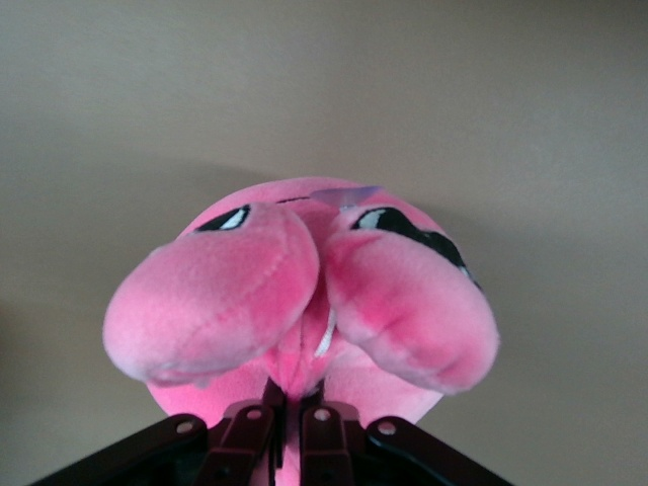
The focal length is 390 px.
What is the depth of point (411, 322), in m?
0.111
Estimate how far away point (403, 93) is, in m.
0.292
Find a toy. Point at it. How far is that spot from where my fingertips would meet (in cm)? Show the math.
Where the fingertips would meet: pixel (300, 387), depth ≈ 16.4 cm
Toy: pixel (307, 280), depth ≈ 12.2 cm
Forward = object depth − fingertip depth = 12.2 − 16.4 = -4.2 cm
Right of the fingertips ≈ 0.5 cm
Down from the fingertips ≈ -4.8 cm
Distance = √(forward² + right² + down²) = √((-4.2)² + 0.5² + (-4.8)²) = 6.4 cm
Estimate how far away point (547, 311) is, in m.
0.341
